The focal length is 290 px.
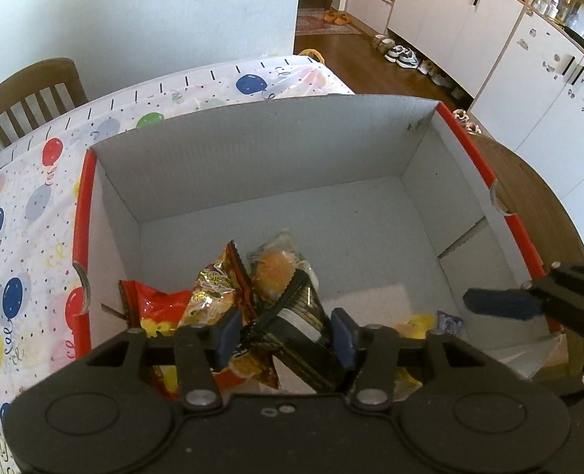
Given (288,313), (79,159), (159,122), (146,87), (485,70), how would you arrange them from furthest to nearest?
(485,70) > (146,87) > (79,159) > (159,122) > (288,313)

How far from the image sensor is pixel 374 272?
0.797 ft

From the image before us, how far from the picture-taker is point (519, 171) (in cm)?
31.3

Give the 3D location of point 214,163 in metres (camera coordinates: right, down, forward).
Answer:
(-0.058, -0.056, 0.209)

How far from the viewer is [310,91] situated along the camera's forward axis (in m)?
0.348

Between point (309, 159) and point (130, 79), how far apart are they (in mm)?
1001

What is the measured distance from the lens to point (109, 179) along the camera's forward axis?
18.2cm

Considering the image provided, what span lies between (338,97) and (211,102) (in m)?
0.202

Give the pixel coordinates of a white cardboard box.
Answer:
(255,164)

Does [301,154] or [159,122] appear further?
[301,154]

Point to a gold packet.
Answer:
(212, 289)

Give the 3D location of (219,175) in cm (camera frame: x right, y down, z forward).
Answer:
(-5.7, -4.9, 22.2)

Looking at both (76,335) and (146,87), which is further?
(146,87)

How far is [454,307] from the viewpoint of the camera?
0.765 ft

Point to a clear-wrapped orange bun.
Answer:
(273, 271)

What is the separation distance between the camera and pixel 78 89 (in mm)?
460

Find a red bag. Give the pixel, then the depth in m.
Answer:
(158,304), 0.170 m

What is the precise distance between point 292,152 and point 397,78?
6.414ft

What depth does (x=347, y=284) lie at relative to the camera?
0.236 m

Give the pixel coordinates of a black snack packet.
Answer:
(302, 331)

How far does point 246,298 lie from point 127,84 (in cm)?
108.2

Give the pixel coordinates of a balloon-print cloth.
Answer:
[29, 215]

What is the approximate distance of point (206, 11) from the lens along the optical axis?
737 millimetres
